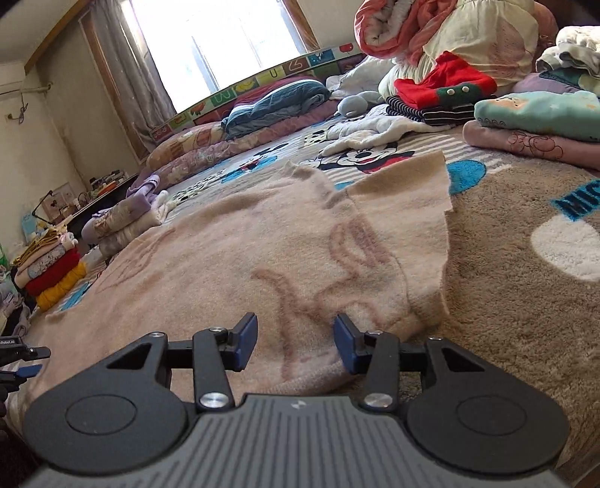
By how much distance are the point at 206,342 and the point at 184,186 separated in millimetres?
1278

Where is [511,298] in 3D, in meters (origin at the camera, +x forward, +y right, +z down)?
(0.117, 0.117, 0.025)

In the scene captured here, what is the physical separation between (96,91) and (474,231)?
256.0 cm

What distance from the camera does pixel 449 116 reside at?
0.401 meters

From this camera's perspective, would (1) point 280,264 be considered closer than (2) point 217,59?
Yes

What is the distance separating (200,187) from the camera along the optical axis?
0.876 metres

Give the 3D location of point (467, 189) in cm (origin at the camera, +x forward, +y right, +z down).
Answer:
(22.4, 16.1, -6.0)

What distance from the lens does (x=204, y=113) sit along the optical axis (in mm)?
1633

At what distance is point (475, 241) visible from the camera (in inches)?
6.49

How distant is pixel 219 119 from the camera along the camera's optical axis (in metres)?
1.661

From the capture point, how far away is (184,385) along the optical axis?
15.8cm

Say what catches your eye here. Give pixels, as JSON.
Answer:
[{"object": "red garment", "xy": [443, 85]}]

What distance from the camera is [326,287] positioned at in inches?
7.41

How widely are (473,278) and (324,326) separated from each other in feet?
0.314

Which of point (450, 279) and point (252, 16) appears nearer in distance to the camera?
point (450, 279)

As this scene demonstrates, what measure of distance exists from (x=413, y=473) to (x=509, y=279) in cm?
14.2

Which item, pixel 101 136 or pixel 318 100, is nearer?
pixel 318 100

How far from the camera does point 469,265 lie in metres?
0.151
